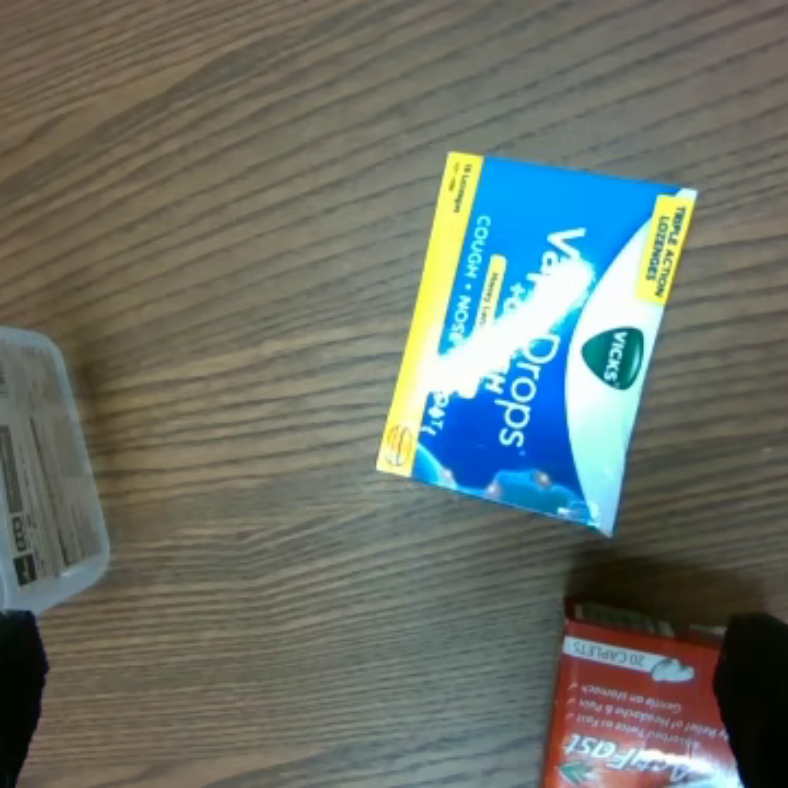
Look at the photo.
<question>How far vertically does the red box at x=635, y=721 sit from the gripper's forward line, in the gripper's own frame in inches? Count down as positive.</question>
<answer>+4.6</answer>
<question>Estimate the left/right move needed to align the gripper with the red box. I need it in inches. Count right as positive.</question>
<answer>+3.3</answer>
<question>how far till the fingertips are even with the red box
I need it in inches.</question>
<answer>3.5</answer>
